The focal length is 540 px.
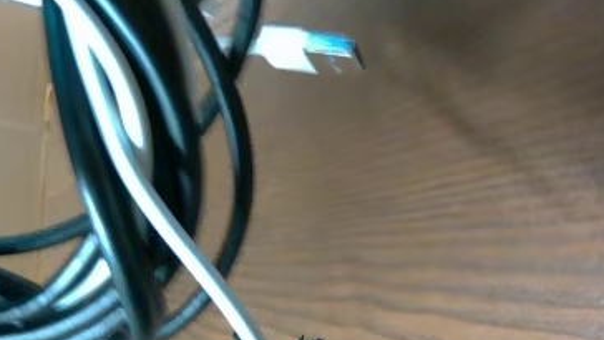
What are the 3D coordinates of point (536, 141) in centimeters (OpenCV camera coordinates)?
(7.1, -0.8, 16.8)

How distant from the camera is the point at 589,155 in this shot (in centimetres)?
15.4

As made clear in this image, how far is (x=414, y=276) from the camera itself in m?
0.200

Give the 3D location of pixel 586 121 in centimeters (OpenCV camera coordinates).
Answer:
(7.9, -1.3, 15.6)

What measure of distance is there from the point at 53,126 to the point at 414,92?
31.45 inches

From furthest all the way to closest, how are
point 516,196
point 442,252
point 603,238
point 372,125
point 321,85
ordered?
point 321,85 > point 372,125 > point 442,252 > point 516,196 > point 603,238

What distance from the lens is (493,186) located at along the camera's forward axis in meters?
0.177

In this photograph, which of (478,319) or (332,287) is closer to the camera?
(478,319)

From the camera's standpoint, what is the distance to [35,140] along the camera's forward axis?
0.888 metres

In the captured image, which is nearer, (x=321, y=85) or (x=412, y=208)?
(x=412, y=208)

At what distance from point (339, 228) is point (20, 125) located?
0.809 meters

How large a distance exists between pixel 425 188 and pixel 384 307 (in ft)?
0.163

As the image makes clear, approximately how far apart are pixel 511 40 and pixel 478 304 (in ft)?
0.282

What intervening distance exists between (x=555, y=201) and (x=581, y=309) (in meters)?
0.031

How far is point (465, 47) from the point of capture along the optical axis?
0.195 meters

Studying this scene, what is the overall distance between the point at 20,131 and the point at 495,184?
34.66 inches

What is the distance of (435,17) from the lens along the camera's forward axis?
209 millimetres

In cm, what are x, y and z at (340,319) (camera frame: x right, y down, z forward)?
(1.7, 6.4, 22.9)

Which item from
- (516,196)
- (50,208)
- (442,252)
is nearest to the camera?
(516,196)

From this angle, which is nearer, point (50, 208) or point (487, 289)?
point (487, 289)

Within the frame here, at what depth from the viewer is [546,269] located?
15.9cm

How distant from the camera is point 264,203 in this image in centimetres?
29.3

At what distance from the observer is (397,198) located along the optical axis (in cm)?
21.2
